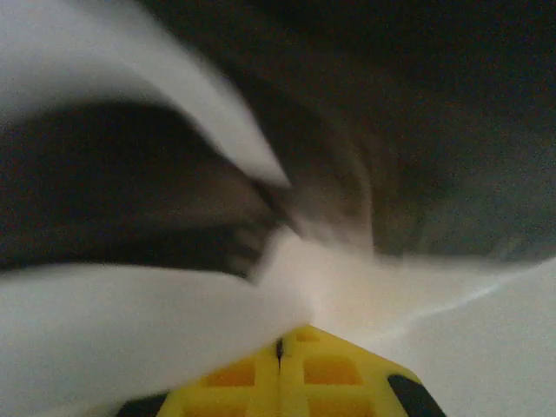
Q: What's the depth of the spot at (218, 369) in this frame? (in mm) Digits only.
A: 70
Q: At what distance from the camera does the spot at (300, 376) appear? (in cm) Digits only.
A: 6.4
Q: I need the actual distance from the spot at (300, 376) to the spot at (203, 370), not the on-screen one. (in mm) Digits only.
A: 19
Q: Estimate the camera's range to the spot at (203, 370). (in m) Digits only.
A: 0.067
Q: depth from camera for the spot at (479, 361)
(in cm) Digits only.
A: 16.6
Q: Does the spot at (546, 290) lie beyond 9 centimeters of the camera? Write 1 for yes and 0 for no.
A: 1
